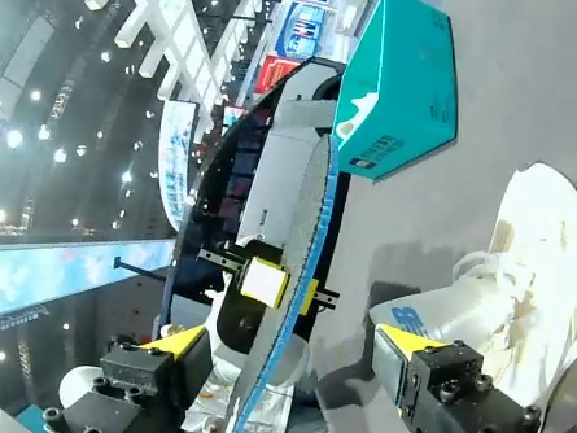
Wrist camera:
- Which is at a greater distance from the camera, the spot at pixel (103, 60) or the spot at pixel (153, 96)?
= spot at pixel (153, 96)
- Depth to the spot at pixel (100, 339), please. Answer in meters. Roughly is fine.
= 5.3
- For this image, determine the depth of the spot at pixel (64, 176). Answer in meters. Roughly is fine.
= 3.9
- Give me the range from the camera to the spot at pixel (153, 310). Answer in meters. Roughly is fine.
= 5.7
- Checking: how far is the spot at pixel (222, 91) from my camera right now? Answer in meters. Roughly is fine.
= 6.6
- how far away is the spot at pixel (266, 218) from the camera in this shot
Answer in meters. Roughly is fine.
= 2.6
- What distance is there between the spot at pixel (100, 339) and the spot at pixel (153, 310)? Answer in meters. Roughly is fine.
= 1.9
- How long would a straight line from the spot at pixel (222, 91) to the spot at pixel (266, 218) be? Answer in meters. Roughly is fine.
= 5.4
